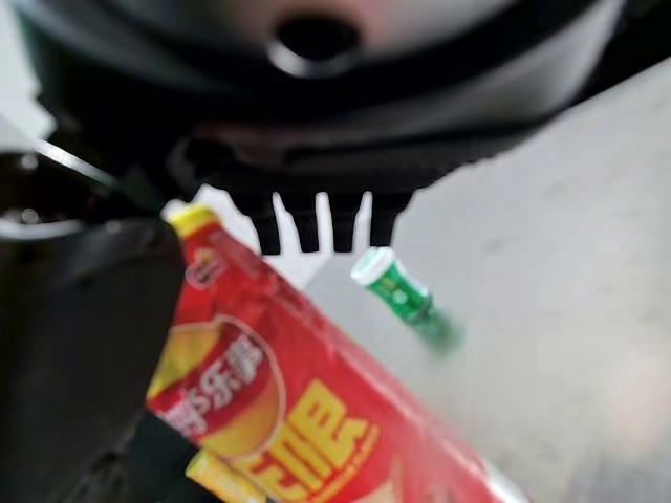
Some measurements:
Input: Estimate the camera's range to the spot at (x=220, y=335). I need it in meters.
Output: 0.110 m
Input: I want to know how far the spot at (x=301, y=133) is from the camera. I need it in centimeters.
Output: 6.0 cm
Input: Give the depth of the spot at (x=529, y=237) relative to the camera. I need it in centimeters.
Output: 31.2 cm
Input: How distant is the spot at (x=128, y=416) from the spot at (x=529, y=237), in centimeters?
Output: 34.2 cm
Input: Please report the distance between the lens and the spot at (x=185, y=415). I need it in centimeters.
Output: 11.4 cm
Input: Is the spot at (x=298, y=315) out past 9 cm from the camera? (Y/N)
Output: Y
